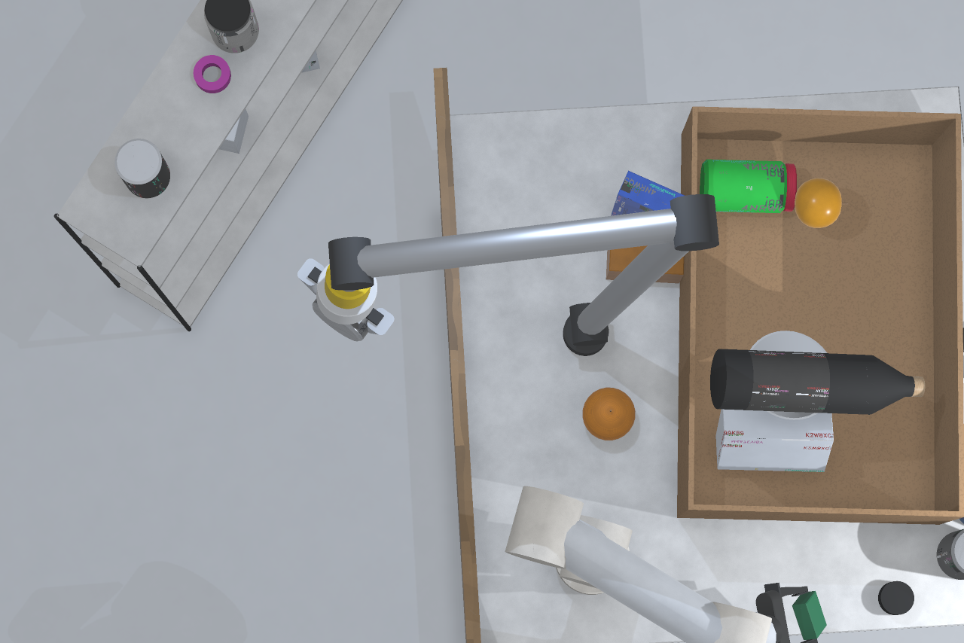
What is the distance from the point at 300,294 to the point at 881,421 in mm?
1273

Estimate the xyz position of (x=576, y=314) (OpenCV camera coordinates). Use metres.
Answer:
(0.141, -0.011, 3.275)

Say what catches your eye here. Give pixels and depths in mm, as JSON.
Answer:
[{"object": "bottle", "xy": [806, 382], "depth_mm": 3179}, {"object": "cap", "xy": [895, 598], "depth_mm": 3305}]

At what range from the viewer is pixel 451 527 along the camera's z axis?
4.114 m

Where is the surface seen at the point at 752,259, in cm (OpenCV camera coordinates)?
(42.0, -9.6, 340.5)

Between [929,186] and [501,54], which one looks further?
[501,54]

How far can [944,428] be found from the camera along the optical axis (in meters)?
3.291

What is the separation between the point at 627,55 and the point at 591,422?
1172 millimetres

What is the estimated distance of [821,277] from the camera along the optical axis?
3402 millimetres

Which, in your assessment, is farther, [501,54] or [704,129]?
[501,54]

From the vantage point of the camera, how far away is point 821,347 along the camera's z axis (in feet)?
10.818

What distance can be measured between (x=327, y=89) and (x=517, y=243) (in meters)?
1.678

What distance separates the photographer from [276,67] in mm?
3805

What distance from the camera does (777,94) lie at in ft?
13.947

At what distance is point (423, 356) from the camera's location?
13.664ft

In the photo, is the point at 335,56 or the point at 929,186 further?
the point at 335,56

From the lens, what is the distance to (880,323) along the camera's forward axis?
3.391 metres

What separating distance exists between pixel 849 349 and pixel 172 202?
1.104m
